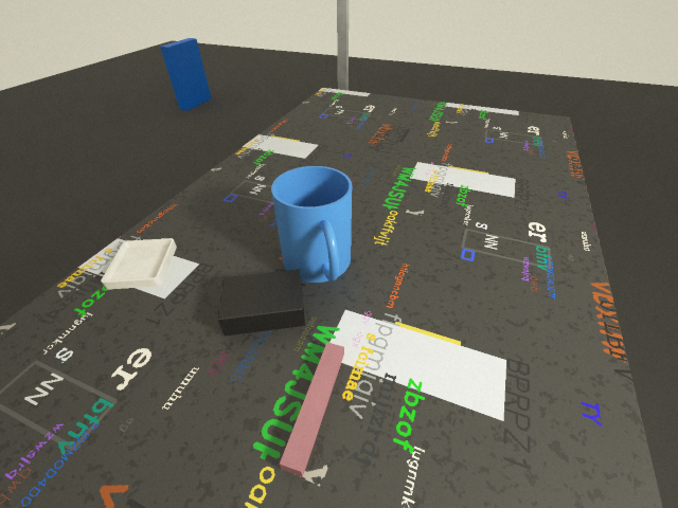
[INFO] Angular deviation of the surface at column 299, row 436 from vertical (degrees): 90
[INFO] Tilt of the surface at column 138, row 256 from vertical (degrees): 90
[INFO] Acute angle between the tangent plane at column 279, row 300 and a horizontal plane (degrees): 0
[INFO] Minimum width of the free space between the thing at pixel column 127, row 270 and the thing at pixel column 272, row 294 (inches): 3.4
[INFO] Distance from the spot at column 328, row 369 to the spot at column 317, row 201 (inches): 8.1
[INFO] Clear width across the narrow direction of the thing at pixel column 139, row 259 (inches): 2.3
